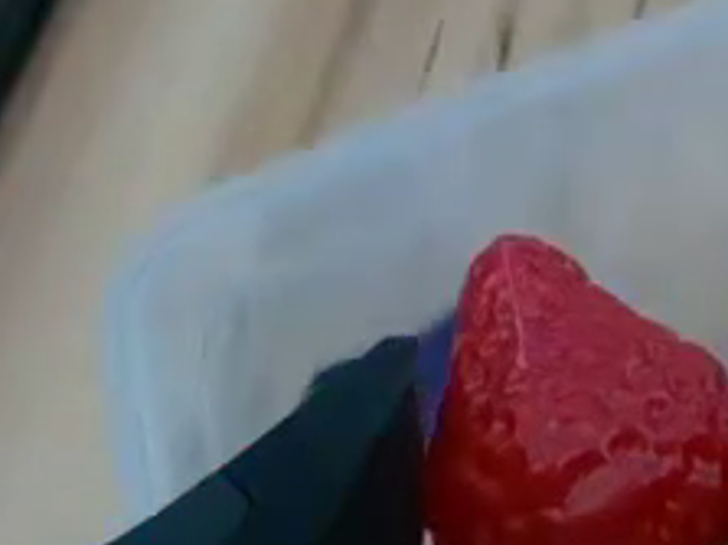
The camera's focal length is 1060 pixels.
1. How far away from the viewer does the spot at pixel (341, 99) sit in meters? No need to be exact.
0.31m.
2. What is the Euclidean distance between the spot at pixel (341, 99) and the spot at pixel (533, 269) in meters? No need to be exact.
0.21m.
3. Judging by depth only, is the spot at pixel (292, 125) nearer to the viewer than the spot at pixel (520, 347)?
Nope.
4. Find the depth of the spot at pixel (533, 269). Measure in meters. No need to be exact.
0.11m.
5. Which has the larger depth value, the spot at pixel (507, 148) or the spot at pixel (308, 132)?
The spot at pixel (308, 132).
